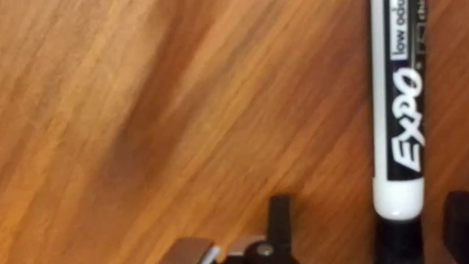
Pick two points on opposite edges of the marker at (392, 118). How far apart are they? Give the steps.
Real span ≈ 1.6 cm
Opposite edges: (373, 118), (423, 118)
Span in the image = 423 − 373 = 50 px
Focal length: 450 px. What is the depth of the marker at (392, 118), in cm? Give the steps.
Distance from the camera = focal length × real span ÷ span in the image = 450 × 1.6 ÷ 50 = 14.4 cm
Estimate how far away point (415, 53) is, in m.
0.140
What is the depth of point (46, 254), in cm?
17.3
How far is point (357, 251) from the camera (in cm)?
16.7
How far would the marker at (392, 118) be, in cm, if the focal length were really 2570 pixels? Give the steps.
Distance from the camera = focal length × real span ÷ span in the image = 2570 × 1.6 ÷ 50 = 82.2 cm
